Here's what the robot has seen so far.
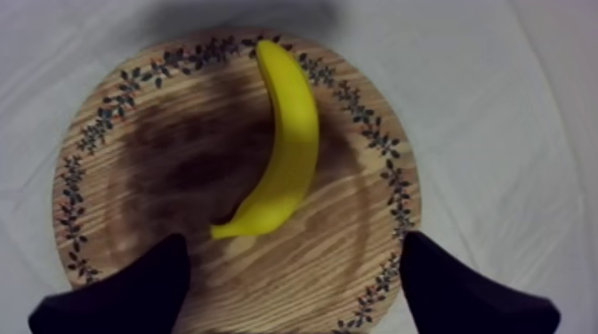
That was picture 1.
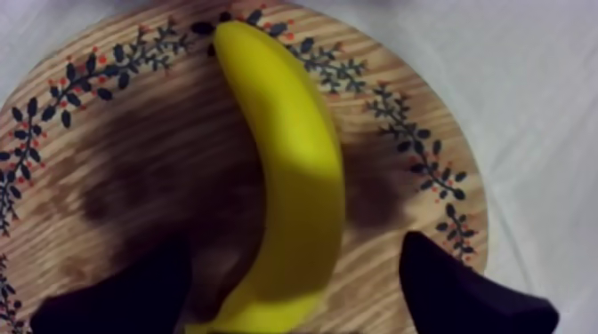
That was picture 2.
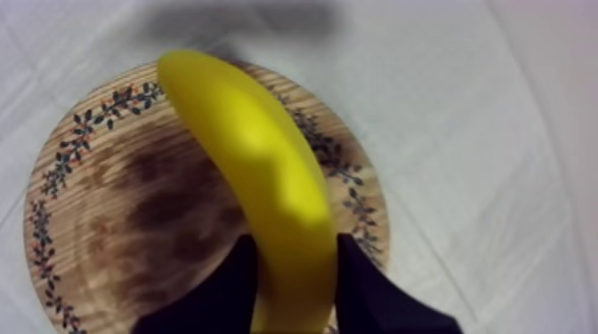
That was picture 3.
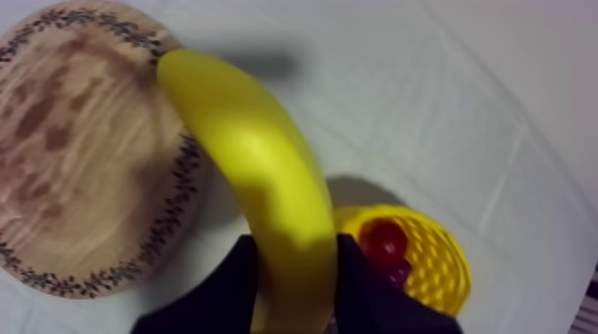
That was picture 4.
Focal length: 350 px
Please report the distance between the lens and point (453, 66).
About 16.0 inches

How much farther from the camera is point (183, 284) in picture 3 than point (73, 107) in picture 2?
5.1 inches

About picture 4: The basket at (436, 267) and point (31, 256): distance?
About 17.2 inches

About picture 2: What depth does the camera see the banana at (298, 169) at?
About 4.7 inches

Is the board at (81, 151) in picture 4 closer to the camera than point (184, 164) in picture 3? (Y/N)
N

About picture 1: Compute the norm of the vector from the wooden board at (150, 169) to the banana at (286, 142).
About 4.2 inches

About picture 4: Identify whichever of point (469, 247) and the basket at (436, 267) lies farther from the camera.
Point (469, 247)

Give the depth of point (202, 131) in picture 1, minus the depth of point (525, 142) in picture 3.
-2.9 inches

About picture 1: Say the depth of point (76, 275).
About 8.9 inches

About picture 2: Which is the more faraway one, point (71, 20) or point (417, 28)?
Point (417, 28)

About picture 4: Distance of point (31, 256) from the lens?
About 10.4 inches

